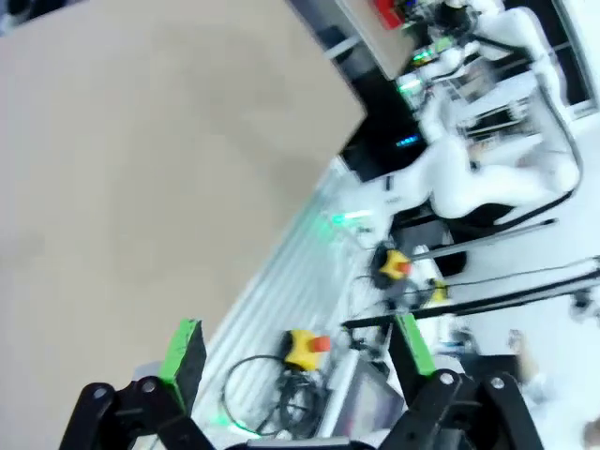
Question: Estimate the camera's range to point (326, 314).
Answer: ~91.3 centimetres

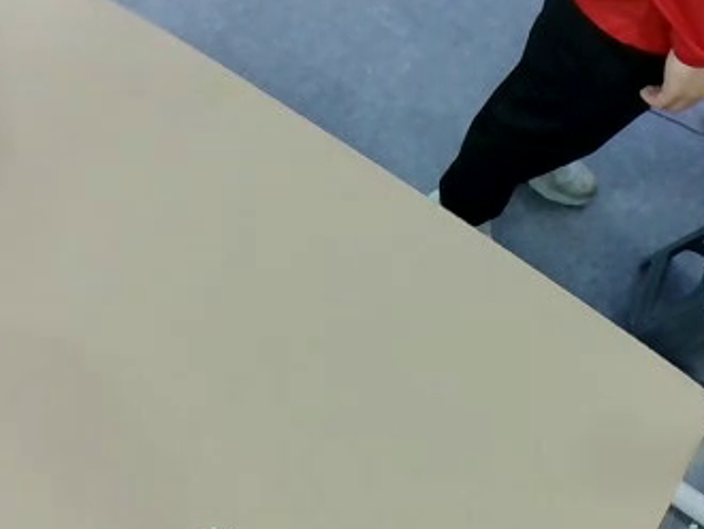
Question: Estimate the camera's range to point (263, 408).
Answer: ~68.0 centimetres

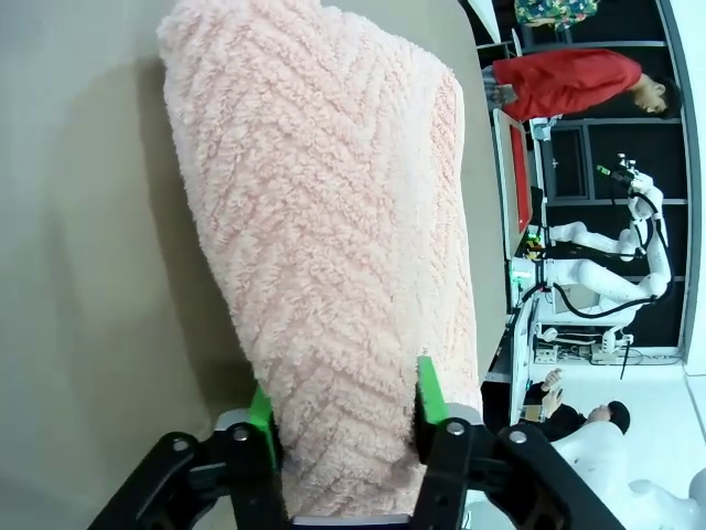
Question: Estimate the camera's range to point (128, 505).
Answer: ~7.3 centimetres

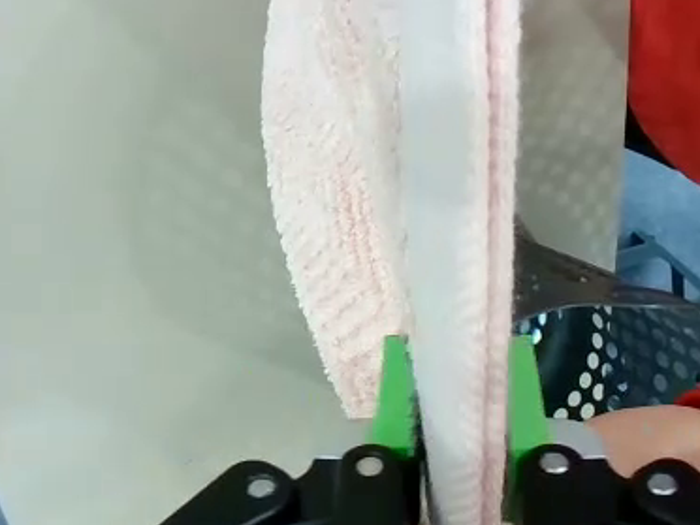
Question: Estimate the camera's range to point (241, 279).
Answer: ~53.5 centimetres

